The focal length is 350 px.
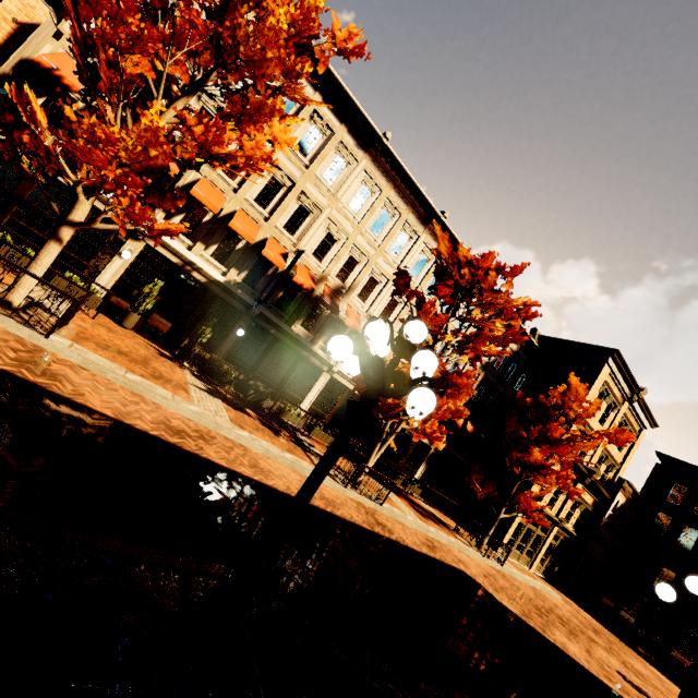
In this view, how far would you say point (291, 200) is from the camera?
15.4m

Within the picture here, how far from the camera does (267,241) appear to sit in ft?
49.1

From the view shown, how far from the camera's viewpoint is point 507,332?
13.5 meters

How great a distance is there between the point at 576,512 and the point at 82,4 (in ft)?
114

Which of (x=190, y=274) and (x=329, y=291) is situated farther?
(x=329, y=291)

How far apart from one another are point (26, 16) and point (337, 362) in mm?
15894

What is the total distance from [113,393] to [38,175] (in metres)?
5.40

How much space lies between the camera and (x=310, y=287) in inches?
619

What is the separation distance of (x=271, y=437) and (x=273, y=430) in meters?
1.27

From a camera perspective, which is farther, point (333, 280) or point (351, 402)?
point (333, 280)

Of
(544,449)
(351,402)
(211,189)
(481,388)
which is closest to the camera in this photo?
(351,402)

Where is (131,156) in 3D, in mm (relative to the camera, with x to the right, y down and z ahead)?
(-4593, -4063, 7367)

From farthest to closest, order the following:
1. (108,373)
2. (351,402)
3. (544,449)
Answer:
(544,449)
(108,373)
(351,402)

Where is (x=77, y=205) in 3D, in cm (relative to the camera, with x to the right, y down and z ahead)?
(-601, -318, 774)

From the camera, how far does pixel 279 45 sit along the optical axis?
7.54m

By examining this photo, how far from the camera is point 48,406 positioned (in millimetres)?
5430

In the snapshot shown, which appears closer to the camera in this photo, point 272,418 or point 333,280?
point 272,418

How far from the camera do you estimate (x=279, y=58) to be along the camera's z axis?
7.69m

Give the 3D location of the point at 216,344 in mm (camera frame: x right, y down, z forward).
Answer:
(-5811, -215, 15305)

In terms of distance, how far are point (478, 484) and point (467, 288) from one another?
35.6ft

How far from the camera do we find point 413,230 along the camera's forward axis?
18922 mm

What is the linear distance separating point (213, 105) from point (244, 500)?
14341 mm

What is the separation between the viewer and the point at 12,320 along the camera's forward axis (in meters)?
7.10
